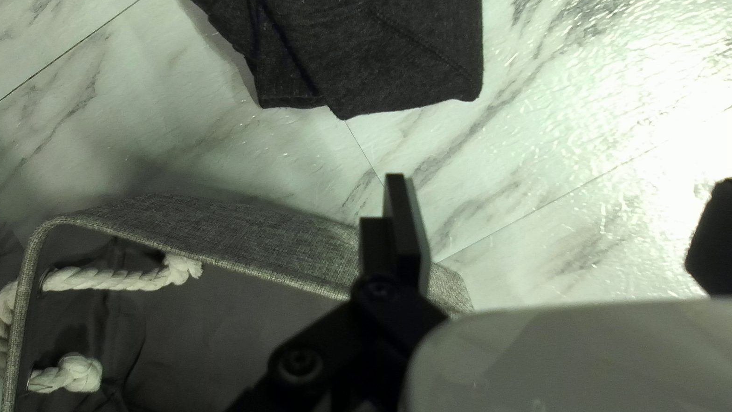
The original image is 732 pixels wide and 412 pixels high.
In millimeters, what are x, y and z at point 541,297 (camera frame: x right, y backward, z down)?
(139, -414, 73)

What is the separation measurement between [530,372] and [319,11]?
0.958 feet

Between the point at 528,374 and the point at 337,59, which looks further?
the point at 337,59

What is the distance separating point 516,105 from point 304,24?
17.5 cm

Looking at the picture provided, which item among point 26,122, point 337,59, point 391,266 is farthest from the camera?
point 26,122

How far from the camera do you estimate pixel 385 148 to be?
1.333 feet

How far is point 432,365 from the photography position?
0.077m

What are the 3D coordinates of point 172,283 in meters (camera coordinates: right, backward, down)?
(-0.168, -0.432, 0.067)

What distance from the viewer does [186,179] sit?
0.421 m

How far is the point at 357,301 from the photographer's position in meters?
0.104

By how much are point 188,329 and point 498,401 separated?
1.358ft

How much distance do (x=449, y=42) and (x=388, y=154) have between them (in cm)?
10.7

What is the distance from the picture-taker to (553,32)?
38.4cm

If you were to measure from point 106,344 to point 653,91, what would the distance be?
1.600ft

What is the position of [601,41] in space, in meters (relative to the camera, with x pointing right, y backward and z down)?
(0.173, -0.383, -0.121)

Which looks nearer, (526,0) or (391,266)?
(391,266)

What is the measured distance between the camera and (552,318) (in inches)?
3.21

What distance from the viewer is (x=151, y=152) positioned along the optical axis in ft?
1.379

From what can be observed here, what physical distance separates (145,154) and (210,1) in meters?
0.146

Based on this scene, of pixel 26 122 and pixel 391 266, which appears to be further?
pixel 26 122

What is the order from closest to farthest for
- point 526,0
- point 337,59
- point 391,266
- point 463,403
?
1. point 463,403
2. point 391,266
3. point 337,59
4. point 526,0

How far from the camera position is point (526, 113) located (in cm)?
39.4

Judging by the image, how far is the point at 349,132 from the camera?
40.7 centimetres
